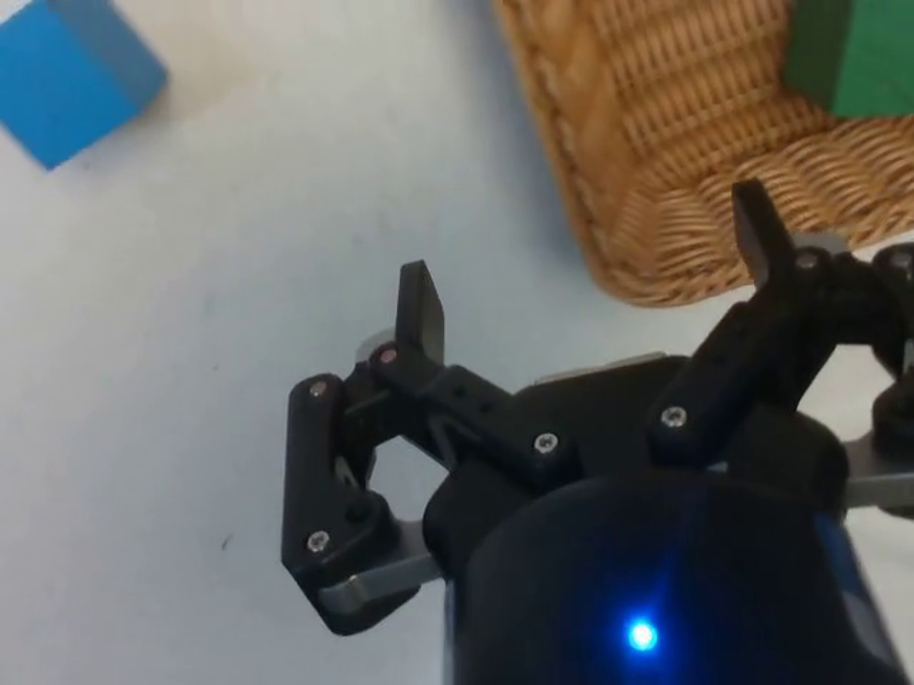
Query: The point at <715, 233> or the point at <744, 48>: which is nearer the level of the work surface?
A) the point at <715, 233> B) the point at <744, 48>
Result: B
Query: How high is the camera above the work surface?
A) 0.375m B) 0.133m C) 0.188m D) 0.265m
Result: A
